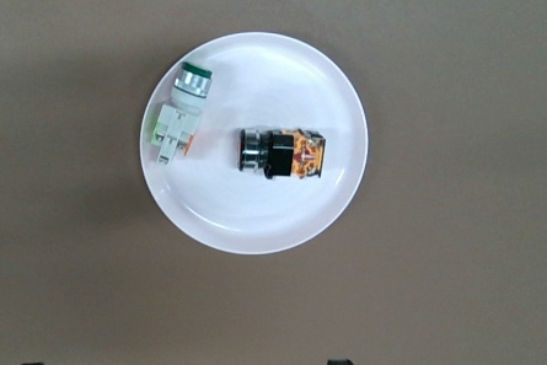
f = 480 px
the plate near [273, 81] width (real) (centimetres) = 18.4
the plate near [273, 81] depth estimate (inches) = 15.0
